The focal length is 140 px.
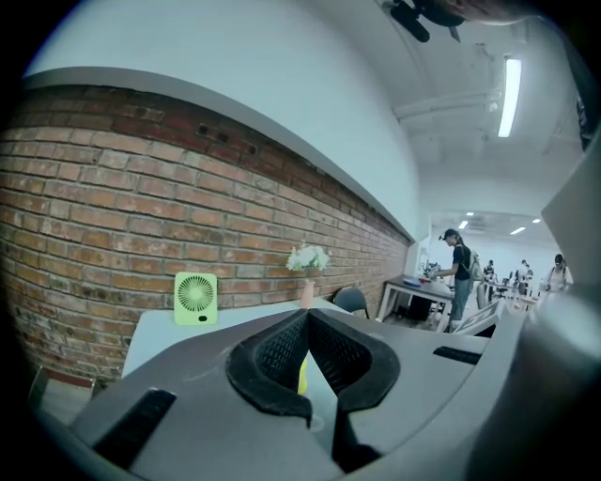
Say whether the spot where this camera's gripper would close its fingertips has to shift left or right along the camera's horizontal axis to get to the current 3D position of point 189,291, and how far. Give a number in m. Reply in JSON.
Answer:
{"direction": "left", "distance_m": 0.361}

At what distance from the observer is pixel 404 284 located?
147.5 centimetres

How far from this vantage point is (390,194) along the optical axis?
1055 millimetres

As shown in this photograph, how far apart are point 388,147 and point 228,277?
1.450 metres

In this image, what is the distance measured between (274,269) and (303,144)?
516mm

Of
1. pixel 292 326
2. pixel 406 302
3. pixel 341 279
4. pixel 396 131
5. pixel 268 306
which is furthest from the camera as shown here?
pixel 406 302

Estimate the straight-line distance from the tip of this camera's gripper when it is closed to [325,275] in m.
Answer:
0.738

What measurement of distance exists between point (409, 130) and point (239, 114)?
2.550 metres

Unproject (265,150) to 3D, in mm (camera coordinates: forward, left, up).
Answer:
(507, 160, 355)

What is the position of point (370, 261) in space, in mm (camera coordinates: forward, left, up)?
(1222, -593, -205)

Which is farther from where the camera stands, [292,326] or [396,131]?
[396,131]

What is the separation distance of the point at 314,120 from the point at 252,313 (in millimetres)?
791

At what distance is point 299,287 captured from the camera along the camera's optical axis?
2.275 feet

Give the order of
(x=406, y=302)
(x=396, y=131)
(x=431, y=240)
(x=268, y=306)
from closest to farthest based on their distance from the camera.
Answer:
(x=268, y=306) → (x=396, y=131) → (x=406, y=302) → (x=431, y=240)

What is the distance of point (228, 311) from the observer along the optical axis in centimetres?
45.7

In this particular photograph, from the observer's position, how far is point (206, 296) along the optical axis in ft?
1.244

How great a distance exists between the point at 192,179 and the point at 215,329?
467 millimetres

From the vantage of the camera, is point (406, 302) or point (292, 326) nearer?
point (292, 326)

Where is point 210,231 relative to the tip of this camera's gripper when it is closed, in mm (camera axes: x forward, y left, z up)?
(309, 318, 79)

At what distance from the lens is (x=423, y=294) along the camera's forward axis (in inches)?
47.38

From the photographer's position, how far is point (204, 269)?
0.412 metres

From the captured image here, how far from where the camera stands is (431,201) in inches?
85.10

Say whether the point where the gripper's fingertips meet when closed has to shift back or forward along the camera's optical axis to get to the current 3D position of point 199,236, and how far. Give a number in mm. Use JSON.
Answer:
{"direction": "forward", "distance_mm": 287}

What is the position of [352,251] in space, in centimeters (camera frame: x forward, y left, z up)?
(99.5, -34.1, -8.7)

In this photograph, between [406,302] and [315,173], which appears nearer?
[315,173]

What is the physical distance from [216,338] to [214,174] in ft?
1.656

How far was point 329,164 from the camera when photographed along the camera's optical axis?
59.7 centimetres
